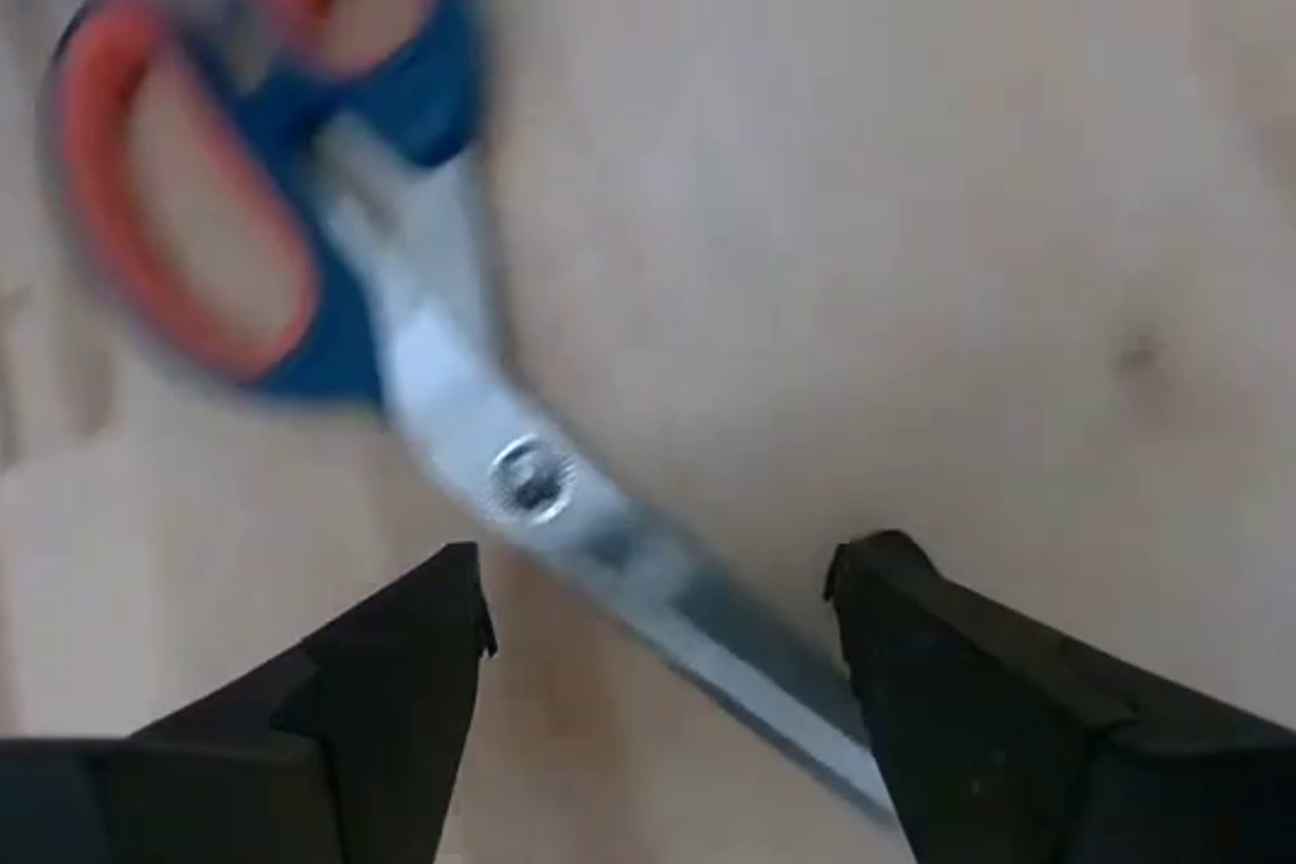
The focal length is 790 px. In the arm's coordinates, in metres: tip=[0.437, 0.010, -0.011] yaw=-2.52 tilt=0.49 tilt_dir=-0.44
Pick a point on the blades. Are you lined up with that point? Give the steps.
Blades: at (603, 571)
Spot straight below the gripper: (667, 571)
Offset right in the picture ~ -0.009 m
Offset up in the picture ~ 0.000 m
Picture right, in the arm's axes = (cos(yaw), sin(yaw)) = (cos(-2.52), sin(-2.52)) = (-0.813, -0.582)
Picture up, in the arm's axes = (-sin(yaw), cos(yaw)) = (0.582, -0.813)
Move = offset right * picture right + offset up * picture up = -0.009 * (-0.813, -0.582) + 0.000 * (0.582, -0.813) = (0.007, 0.005) m
Target = tip + move = (0.437, 0.010) + (0.007, 0.005) = (0.444, 0.015) m
Distance to move = sqrt(0.007**2 + 0.005**2) = 0.009 m
Lined up (within 0.02 m)? 0.009 < 0.02, so yes
